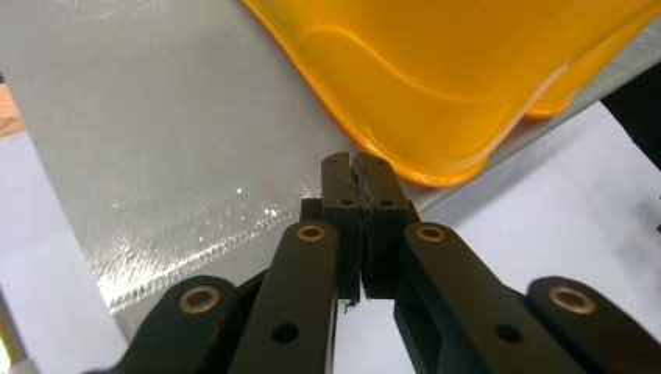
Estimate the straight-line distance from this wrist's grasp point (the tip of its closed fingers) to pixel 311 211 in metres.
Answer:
0.020

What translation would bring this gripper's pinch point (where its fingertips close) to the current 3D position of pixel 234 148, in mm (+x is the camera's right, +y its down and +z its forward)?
(-42, -10, 25)

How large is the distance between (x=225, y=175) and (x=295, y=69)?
0.198ft

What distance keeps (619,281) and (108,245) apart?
19.91 inches

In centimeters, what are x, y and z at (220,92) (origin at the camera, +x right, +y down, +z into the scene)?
(-4.6, -3.9, 14.0)

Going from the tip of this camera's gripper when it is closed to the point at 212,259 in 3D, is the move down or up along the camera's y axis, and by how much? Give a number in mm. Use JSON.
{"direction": "down", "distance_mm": 30}

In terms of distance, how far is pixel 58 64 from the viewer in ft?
0.416

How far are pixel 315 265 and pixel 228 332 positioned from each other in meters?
0.020

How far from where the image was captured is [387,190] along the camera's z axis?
92mm

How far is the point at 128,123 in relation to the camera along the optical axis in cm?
12.6

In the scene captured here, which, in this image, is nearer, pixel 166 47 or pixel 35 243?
pixel 166 47

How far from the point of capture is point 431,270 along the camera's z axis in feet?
0.213

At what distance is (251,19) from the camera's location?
0.521 ft

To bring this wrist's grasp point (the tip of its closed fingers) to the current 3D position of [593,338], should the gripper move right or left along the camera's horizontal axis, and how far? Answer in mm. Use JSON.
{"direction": "right", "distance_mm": 36}

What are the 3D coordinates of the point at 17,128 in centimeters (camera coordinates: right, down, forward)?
(-26.1, -4.9, 28.0)

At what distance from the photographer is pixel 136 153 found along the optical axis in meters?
0.123

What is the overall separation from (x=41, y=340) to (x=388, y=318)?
27.1 cm

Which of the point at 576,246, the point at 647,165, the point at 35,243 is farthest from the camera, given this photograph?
the point at 647,165

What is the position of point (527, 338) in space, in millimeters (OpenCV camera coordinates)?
(29, 23, 50)

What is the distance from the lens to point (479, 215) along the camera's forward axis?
371 mm

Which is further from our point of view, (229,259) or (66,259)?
(66,259)

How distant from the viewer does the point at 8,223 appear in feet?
0.849

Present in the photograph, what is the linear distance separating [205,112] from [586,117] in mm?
534

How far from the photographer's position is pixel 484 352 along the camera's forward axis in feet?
0.157

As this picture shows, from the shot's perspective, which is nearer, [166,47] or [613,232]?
[166,47]

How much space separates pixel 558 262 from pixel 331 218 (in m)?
0.397

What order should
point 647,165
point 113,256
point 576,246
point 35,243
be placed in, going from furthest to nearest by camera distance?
point 647,165 > point 576,246 > point 35,243 > point 113,256
